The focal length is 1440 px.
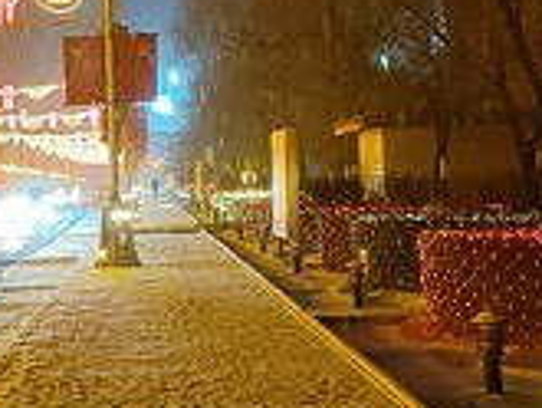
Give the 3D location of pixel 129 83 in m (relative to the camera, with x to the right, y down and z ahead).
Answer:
(-2.88, -2.46, 29.50)

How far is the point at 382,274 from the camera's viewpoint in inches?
911

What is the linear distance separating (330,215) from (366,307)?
9.50 m

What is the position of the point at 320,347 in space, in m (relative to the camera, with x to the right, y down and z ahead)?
(0.48, 1.48, 15.26)

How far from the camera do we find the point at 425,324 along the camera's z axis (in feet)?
57.8

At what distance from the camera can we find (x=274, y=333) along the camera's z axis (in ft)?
54.3

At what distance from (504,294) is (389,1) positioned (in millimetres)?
27786

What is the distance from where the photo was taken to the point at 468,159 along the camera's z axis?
1641 inches

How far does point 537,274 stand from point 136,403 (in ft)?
18.5

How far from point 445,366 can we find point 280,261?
57.5 feet

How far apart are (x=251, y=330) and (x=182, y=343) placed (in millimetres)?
1579

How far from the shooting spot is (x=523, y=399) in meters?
11.9

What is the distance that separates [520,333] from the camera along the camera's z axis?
15.6 m

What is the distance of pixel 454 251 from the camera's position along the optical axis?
52.4 ft

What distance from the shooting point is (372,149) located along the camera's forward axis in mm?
35788

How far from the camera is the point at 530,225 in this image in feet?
61.9

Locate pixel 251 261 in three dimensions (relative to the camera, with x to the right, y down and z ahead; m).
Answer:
(-0.46, 1.26, 31.91)
